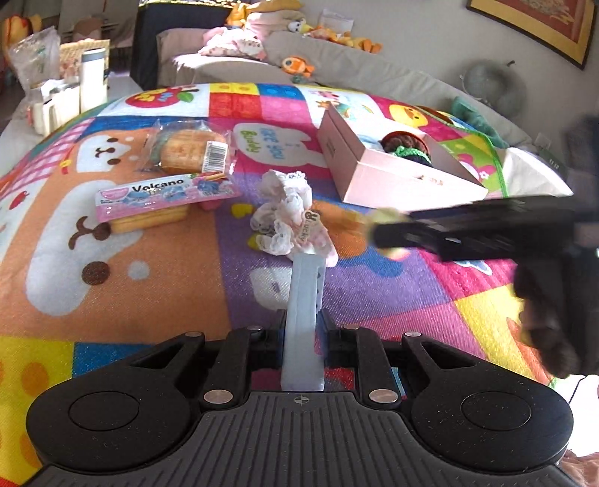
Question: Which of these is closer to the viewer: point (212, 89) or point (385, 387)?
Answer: point (385, 387)

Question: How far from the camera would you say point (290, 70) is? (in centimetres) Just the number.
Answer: 139.8

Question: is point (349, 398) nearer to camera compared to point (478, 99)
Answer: Yep

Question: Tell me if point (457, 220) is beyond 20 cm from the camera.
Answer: Nope

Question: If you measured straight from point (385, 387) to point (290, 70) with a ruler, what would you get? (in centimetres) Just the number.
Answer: 170.9

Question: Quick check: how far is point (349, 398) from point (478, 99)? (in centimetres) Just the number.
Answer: 140.3

